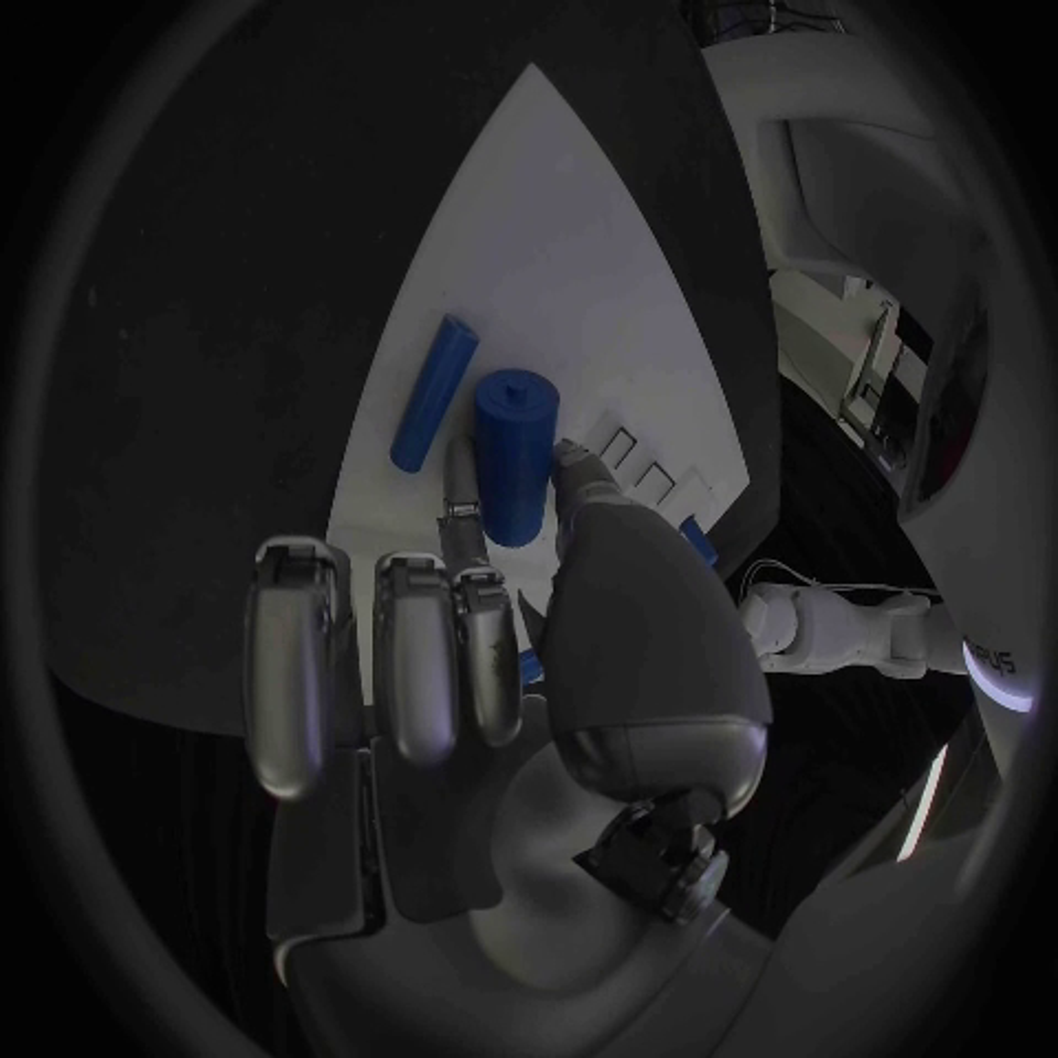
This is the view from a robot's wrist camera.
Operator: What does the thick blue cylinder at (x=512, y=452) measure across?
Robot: 3.1 cm
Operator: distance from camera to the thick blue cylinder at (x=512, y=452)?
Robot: 10.9 cm
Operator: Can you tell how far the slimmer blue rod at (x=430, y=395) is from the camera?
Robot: 10.1 cm
